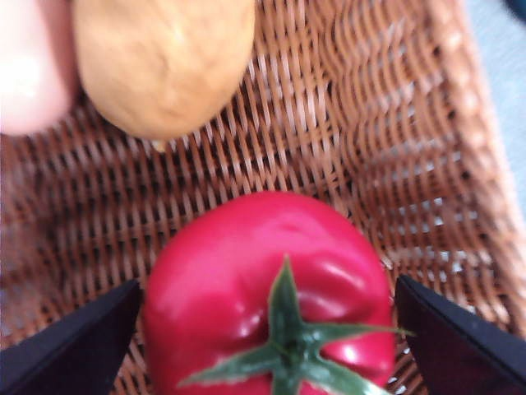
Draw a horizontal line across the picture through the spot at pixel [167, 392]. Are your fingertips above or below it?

In the picture, the fingertips are above the spot at pixel [167, 392].

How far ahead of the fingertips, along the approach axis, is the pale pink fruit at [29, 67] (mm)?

Around 27 mm to go.

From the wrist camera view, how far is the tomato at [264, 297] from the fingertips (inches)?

The fingertips are 1.2 in from the tomato at [264, 297].

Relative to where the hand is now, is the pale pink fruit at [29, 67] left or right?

Should be left.

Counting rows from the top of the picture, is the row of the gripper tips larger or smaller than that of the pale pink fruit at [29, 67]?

The row number is larger for the gripper tips.

